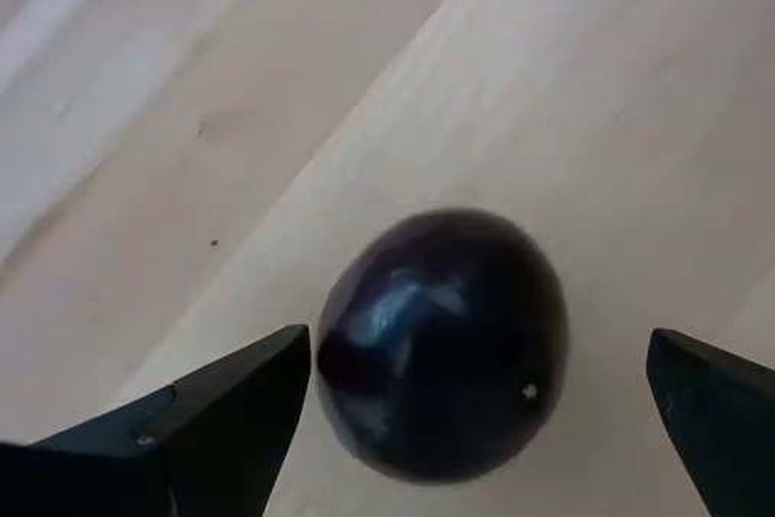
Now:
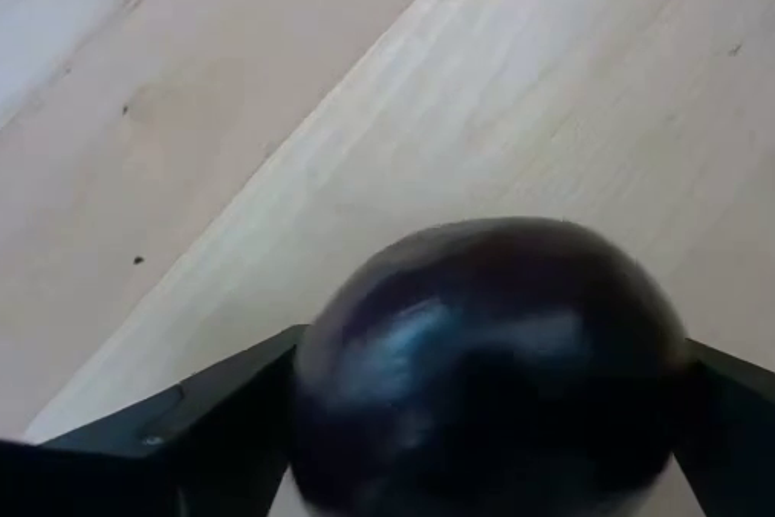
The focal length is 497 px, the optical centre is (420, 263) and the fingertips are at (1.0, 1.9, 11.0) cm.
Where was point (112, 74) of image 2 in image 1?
[190, 102]
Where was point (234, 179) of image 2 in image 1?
[282, 178]
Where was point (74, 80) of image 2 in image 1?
[163, 108]
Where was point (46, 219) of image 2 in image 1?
[146, 215]
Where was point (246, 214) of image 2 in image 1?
[292, 204]
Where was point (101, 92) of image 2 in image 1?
[182, 116]
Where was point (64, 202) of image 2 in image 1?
[158, 201]
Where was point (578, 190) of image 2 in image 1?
[547, 172]
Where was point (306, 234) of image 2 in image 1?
[338, 217]
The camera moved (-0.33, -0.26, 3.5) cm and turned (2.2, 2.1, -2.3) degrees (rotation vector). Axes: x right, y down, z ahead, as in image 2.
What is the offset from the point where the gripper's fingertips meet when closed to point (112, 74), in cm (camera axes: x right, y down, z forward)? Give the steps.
Same point in image 1: (190, 102)
Lens distortion: small
Corrected for the turn = (190, 102) rotated by (-2.2, -2.1, 2.3) degrees = (177, 111)
Disparity in x = 177 - 112 = 65 px
Pixels from centre = 177 - 420 = -243 px
Depth = (focal length * move right - pixels from centre * move ahead) / disparity = (497 * (-0.33) - (-243) * 3.5) / 65 = (-164.01 - (-850.5)) / 65 = 686.49 / 65 = 10.6 cm
Right of the camera = (x - centre x) * depth / focal length = (112 - 420) * 10.6 / 497 = -6.6 cm
Down from the camera = (y - centre y) * depth / focal length = (74 - 263) * 10.6 / 497 = -4.0 cm
Offset = (right, down, depth) - fingertips = (-6.6, -4.0, 10.6) - (1.0, 1.9, 11.0) = (-7.6, -5.9, -0.4) cm
Between the fingers? no
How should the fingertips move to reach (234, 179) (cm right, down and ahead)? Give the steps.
Same point in image 1: (282, 178)
Lens distortion: small
Corrected for the turn = (282, 178) rotated by (-2.2, -2.1, 2.3) degrees = (266, 191)
Disparity in x = 266 - 234 = 32 px
Pixels from centre = 266 - 420 = -154 px
Depth = (focal length * move right - pixels from centre * move ahead) / disparity = (497 * (-0.33) - (-154) * 3.5) / 32 = (-164.01 - (-539)) / 32 = 374.99 / 32 = 11.7 cm
Right of the camera = (x - centre x) * depth / focal length = (234 - 420) * 11.7 / 497 = -4.4 cm
Down from the camera = (y - centre y) * depth / focal length = (179 - 263) * 11.7 / 497 = -2.0 cm
Offset = (right, down, depth) - fingertips = (-4.4, -2.0, 11.7) - (1.0, 1.9, 11.0) = (-5.4, -3.9, 0.7) cm
Between the fingers? no
